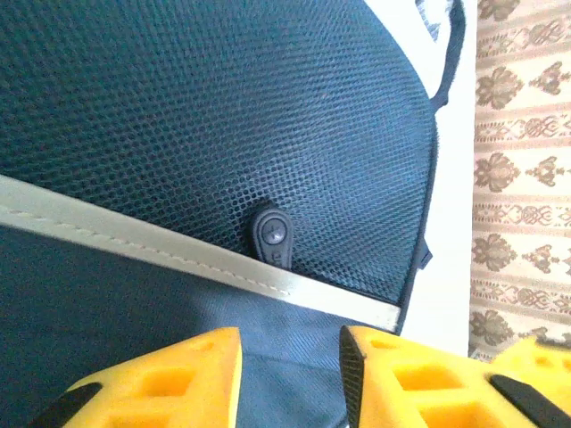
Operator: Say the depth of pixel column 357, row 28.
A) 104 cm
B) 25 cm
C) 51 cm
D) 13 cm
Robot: D
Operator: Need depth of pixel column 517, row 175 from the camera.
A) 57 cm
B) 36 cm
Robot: A
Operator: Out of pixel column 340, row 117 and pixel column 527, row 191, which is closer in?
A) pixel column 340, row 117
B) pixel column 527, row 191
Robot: A
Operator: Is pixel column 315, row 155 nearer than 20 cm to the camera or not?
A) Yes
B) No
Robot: A
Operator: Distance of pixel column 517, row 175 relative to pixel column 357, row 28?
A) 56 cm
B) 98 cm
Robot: A
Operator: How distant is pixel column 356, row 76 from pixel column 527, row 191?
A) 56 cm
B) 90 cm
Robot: A
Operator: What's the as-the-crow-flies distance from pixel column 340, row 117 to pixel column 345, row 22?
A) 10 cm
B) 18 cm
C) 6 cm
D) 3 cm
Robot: D
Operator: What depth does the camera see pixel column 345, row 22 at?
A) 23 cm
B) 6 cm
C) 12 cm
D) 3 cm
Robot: C
